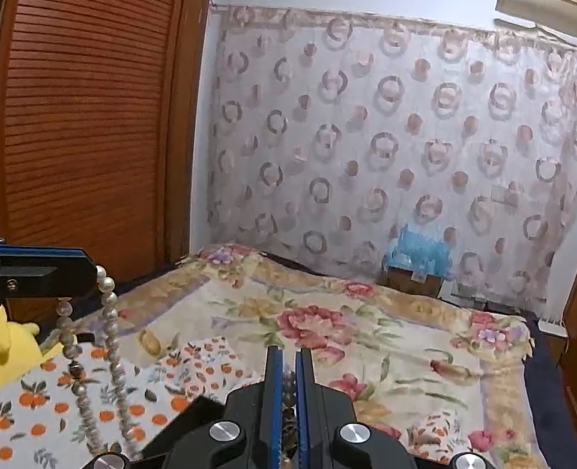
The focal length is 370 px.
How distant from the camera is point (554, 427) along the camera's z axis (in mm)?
714

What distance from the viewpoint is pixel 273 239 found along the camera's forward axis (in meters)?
2.36

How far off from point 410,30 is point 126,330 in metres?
1.99

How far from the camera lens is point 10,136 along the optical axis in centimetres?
73.1

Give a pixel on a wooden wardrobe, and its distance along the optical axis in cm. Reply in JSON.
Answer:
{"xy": [21, 74], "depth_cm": 70.5}

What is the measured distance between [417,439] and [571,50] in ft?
6.94

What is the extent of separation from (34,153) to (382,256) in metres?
1.85

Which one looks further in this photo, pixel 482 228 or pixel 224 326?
pixel 482 228

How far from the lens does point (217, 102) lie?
2268 mm

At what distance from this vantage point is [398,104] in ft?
6.27

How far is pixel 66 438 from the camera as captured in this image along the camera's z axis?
329 millimetres

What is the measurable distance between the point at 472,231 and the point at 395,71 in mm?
990

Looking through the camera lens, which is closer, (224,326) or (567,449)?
(567,449)

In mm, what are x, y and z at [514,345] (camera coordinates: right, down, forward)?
(819, 383, 1114)

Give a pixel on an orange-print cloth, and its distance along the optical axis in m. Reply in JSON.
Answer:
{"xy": [9, 440], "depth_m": 0.296}

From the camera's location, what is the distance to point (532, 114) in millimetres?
1616

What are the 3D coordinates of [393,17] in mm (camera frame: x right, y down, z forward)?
(587, -1244, 1785)

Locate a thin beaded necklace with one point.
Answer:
(289, 392)

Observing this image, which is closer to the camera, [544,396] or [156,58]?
[544,396]

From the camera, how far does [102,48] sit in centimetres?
94.4
